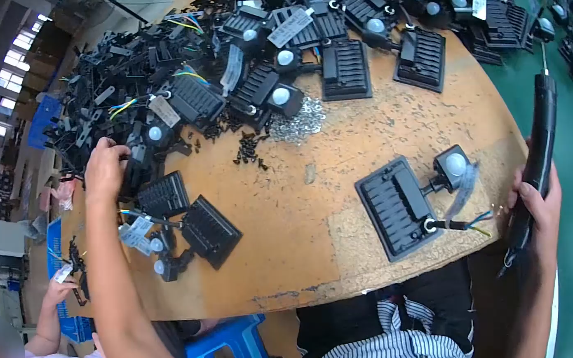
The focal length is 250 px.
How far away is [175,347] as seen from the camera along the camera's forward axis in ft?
1.987

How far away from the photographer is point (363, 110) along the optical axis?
33.7 centimetres

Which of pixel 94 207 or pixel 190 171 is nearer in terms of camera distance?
pixel 94 207

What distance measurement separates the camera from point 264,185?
0.368m

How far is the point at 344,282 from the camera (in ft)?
0.966

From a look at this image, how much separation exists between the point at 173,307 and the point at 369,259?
1.116 ft

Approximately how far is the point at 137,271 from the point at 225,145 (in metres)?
0.323

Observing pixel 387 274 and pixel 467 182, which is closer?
pixel 467 182

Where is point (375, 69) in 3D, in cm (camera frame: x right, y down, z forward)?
(13.8, -16.3, 33.9)

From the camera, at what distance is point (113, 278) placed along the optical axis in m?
0.240

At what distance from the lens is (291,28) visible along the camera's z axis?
31.8cm

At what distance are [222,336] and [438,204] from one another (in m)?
0.873

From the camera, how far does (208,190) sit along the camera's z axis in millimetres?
409

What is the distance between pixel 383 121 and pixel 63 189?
955mm

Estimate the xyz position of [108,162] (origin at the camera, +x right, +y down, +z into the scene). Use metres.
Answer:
(-0.265, -0.029, 0.312)

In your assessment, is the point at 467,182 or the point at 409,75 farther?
the point at 409,75

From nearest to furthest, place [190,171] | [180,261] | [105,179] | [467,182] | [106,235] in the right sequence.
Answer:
[467,182] → [106,235] → [105,179] → [180,261] → [190,171]

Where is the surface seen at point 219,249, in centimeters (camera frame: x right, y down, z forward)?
(-9.8, 10.6, 36.0)

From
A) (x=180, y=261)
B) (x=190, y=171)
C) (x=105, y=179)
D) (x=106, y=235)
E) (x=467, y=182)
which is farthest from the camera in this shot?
(x=190, y=171)

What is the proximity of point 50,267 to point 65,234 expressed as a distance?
592mm

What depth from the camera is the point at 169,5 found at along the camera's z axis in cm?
205.2

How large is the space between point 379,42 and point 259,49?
0.196m

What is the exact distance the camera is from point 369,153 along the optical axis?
1.051ft
